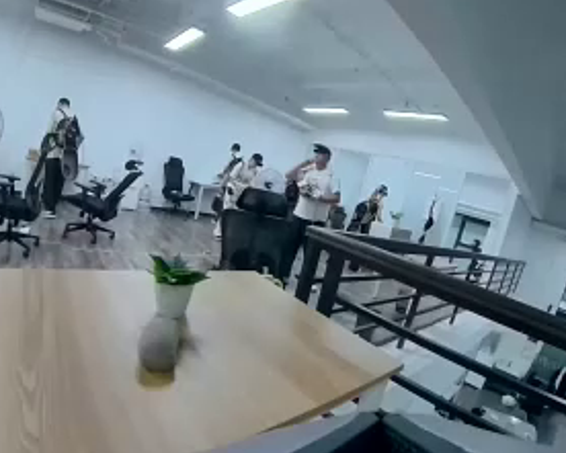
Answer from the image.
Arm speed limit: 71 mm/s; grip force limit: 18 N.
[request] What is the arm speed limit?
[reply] 71 mm/s
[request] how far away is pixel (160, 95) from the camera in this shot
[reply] 5.82m.
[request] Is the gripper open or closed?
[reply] Can't tell; its jaws aren't clearly visible.
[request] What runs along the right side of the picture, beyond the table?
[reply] It is a dark railing with several horizontal bars.
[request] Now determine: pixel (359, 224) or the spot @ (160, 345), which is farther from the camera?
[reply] Pixel (359, 224).
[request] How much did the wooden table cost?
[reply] Can't tell from the photo.
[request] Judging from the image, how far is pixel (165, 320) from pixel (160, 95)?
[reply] 6.13m.
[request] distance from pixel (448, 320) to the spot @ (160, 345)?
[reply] 3.24m.
